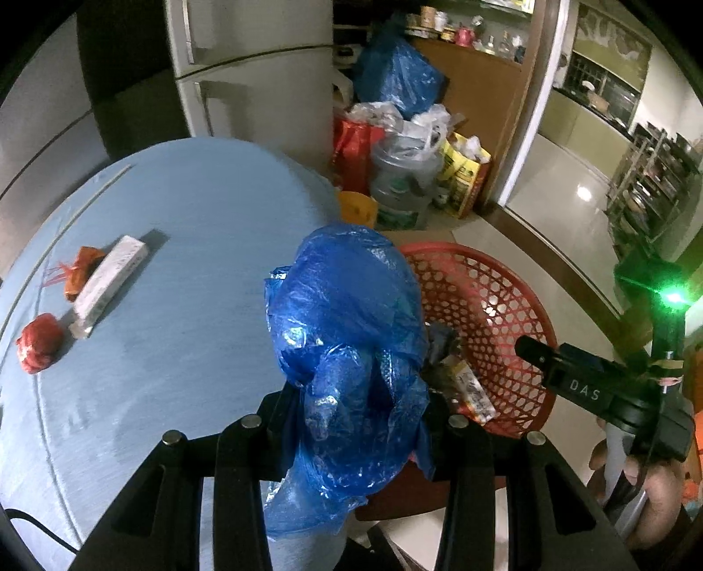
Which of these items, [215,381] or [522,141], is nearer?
[215,381]

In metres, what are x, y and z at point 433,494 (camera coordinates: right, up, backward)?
(0.102, -0.236, -0.256)

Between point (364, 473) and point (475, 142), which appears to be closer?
point (364, 473)

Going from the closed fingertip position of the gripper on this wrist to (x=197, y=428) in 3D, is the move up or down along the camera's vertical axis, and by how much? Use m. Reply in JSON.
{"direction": "down", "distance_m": 0.047}

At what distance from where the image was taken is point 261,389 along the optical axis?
15.6cm

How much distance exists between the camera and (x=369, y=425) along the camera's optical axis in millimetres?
83

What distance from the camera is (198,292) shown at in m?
0.194

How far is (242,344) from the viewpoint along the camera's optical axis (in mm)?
173

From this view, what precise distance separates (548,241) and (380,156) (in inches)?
41.29

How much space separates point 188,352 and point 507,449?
0.195 meters

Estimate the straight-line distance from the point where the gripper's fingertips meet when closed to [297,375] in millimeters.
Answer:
39

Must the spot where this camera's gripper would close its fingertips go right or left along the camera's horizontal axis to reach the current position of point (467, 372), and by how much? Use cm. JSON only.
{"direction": "right", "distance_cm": 12.1}

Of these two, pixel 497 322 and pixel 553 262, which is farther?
pixel 553 262

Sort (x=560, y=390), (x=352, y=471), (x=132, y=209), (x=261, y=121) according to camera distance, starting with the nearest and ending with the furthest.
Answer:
(x=352, y=471) → (x=560, y=390) → (x=132, y=209) → (x=261, y=121)

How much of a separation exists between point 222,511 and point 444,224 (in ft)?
4.103

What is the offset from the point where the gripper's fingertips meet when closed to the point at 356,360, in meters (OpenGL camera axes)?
(0.002, 0.016, 0.044)

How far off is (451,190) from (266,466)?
47.81 inches

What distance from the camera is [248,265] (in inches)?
8.24

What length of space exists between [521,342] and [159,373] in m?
0.273

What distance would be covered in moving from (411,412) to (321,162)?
105.6 cm

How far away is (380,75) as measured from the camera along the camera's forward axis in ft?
2.881

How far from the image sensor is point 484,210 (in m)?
1.171

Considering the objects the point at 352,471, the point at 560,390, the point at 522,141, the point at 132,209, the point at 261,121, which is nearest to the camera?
the point at 352,471

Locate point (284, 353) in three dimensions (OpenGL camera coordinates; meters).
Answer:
(-0.024, -0.019, -0.094)

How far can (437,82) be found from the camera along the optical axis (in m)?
0.827

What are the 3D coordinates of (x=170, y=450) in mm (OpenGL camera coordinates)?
(-54, -45, -58)

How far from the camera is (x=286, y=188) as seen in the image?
267 millimetres
